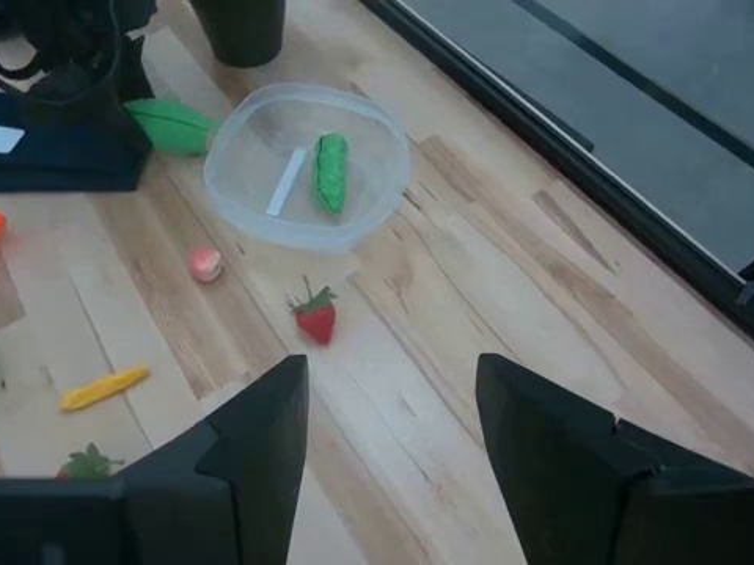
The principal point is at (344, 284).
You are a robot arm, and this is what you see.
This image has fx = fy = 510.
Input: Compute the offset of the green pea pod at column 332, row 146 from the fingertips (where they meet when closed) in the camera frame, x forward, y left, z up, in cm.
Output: (37.1, 2.3, 14.9)
